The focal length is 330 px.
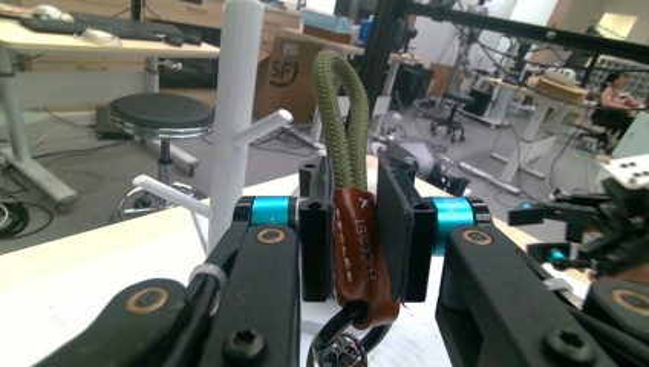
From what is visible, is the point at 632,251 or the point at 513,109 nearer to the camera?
the point at 632,251

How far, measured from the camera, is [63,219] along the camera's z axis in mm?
1236

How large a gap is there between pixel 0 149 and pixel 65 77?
43.4 cm

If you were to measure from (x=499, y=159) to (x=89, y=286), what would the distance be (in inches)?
145.30

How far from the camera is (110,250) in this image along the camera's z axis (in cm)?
34.3

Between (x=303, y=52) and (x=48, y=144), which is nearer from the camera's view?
(x=48, y=144)

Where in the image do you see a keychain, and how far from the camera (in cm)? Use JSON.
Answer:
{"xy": [348, 190], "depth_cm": 10.8}

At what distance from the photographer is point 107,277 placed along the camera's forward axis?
31.2cm

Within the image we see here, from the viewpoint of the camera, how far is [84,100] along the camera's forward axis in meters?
1.515

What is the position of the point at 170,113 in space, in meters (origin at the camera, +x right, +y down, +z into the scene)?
(-0.477, -0.216, 1.024)

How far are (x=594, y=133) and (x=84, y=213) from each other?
4.228 m

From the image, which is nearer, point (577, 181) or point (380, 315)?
point (380, 315)

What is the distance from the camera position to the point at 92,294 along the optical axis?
29.2cm

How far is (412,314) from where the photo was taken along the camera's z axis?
0.358 meters

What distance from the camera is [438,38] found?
373.2 centimetres

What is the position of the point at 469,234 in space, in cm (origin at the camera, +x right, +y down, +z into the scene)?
(3.2, 1.1, 7.4)

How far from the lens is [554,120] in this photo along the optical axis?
2893mm

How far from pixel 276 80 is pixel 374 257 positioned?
2583mm
